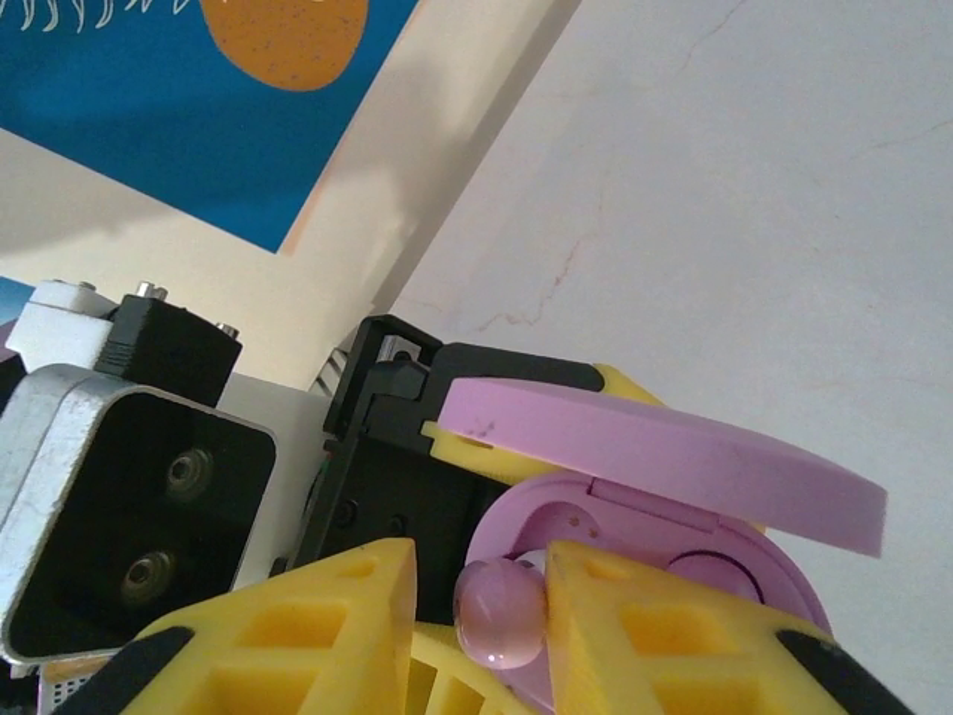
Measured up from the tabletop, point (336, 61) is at 0.169 m.
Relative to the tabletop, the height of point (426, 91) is 0.070 m.
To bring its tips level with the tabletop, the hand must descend 0.305 m.
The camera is 0.380 m above the tabletop.
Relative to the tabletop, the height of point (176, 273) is 0.208 m.
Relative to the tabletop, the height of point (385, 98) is 0.107 m.
